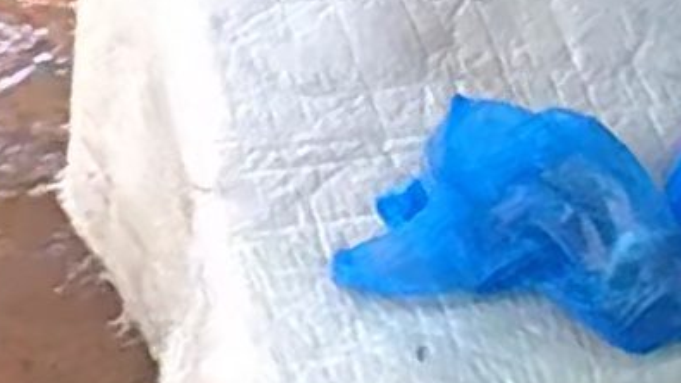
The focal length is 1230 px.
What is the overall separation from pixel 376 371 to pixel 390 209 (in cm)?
12.8

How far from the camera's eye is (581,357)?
3.097 feet

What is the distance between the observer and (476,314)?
37.55 inches

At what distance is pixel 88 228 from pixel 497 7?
0.63 m

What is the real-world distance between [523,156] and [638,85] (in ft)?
0.85

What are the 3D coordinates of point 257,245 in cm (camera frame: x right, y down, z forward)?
(-6.3, 4.2, 95.3)

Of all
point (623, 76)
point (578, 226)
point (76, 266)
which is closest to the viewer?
point (578, 226)

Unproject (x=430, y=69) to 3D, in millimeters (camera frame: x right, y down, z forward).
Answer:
(81, -110, 1107)

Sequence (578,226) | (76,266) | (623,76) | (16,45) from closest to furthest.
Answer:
(578,226) < (623,76) < (76,266) < (16,45)

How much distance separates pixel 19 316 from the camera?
1.71 meters

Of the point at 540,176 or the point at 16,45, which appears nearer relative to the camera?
the point at 540,176

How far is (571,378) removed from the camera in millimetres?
940

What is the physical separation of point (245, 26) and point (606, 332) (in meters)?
0.41

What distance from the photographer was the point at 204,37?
108.4 centimetres

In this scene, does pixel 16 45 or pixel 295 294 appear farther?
pixel 16 45

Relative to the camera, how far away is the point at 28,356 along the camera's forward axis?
5.553ft

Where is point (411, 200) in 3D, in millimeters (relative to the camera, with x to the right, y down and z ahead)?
(55, 7, 950)

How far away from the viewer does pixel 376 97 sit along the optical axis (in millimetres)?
1068

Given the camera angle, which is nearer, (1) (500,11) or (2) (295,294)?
(2) (295,294)

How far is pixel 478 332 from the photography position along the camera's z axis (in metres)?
0.95

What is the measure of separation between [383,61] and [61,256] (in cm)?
81.1

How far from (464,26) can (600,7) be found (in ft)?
0.44

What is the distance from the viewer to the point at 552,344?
0.95 m
